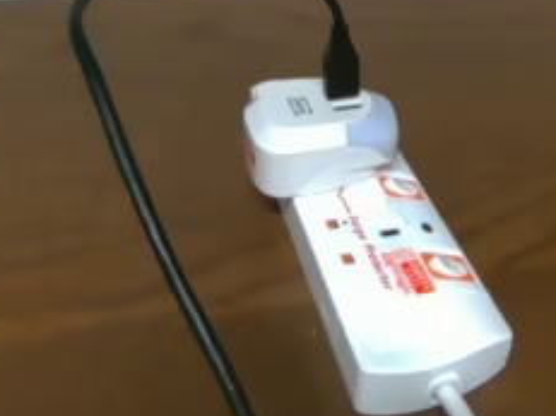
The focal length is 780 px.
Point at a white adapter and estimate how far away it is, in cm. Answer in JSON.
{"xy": [316, 138], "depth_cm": 34.9}
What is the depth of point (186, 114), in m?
0.46
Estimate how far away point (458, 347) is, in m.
0.28
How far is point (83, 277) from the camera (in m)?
0.34
